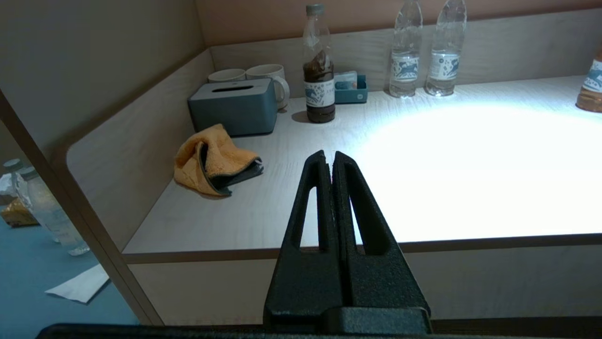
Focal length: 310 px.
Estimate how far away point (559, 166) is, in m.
0.461
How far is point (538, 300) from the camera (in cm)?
41.7
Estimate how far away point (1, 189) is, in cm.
82.0
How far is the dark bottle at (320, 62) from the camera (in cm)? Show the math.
Actual size ≈ 5.8 cm
Edge pixels: (303, 64), (332, 62)
Size in pixels = √((332 - 303)² + (64 - 62)²) = 29 px
Distance from the camera = focal length · actual size / size in pixels = 310 · 5.8 / 29 = 62.0 cm
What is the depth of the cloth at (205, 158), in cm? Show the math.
Actual size ≈ 10.9 cm
Edge pixels: (185, 142), (235, 183)
Size in pixels = √((235 - 185)² + (183 - 142)²) = 65 px
Distance from the camera = focal length · actual size / size in pixels = 310 · 10.9 / 65 = 52.0 cm
